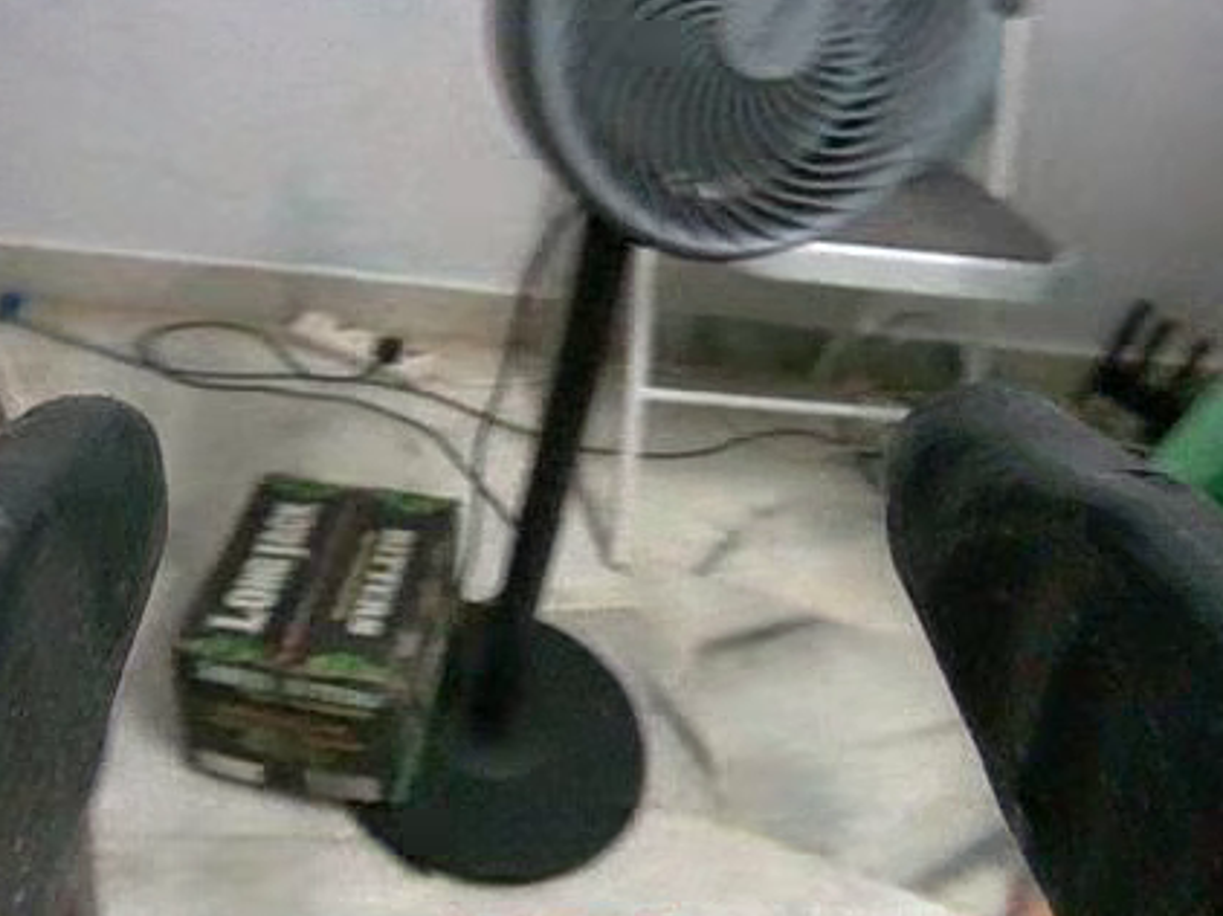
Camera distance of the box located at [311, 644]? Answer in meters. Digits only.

0.894

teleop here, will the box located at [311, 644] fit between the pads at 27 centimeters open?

yes

